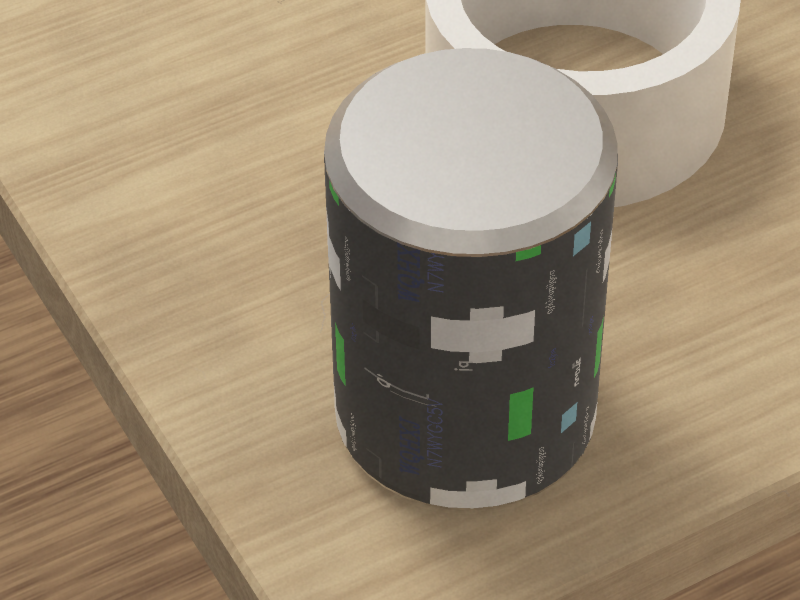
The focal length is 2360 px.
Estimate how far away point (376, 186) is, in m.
0.581
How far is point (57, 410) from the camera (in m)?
1.894
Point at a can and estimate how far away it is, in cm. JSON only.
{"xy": [468, 274], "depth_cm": 57.6}
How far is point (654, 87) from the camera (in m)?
0.696
